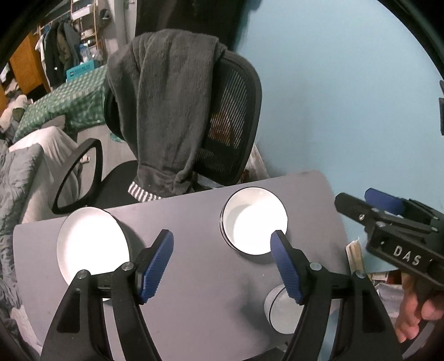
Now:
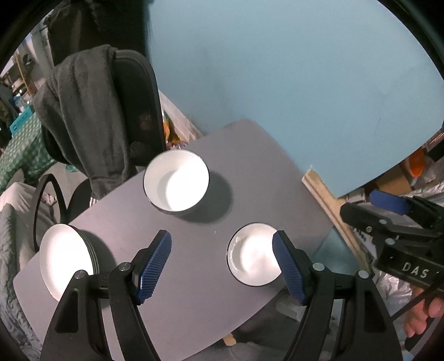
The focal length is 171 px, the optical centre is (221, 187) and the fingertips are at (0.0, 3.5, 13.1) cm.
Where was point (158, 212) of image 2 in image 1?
[221, 239]
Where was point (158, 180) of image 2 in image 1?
[232, 209]
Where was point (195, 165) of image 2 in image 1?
[274, 209]
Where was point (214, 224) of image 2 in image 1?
[265, 267]
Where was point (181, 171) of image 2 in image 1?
[255, 208]
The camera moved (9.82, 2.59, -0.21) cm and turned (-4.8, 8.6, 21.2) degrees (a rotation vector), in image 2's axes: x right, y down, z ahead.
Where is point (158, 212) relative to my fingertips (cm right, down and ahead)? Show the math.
Same point in image 1: (221, 239)
Lens distortion: too large to triangulate
Estimated depth ≈ 31.4 cm
Right of the camera ≈ -12.2 cm
Down from the camera ≈ 4.8 cm
Offset = (right, down, depth) - fingertips = (-12.2, 4.8, 31.4) - (0.0, 3.5, 13.1) = (-12.2, 1.3, 18.3) cm
Would closing now pinch that exact spot? no
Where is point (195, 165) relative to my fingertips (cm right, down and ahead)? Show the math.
Same point in image 1: (274, 209)
Lens distortion: small
Corrected for the turn = (274, 209) rotated by (4.8, -8.6, -21.2) degrees = (249, 179)
Parallax in x = 249 - 195 = 54 px
Pixels from centre = 249 - 221 = 28 px
Depth = (focal length * move right - pixels from centre * move ahead) / parallax = (171 * 9.82 - 28 * (-0.21)) / 54 = (1679.22 - (-5.88)) / 54 = 1685.1 / 54 = 31.2 cm
Right of the camera = (x - centre x) * depth / focal length = (195 - 221) * 31.2 / 171 = -4.7 cm
Down from the camera = (y - centre y) * depth / focal length = (165 - 187) * 31.2 / 171 = -4.0 cm
Offset = (right, down, depth) - fingertips = (-4.7, -4.0, 31.2) - (0.0, 3.5, 13.1) = (-4.7, -7.5, 18.1) cm
Would closing now pinch that exact spot? no
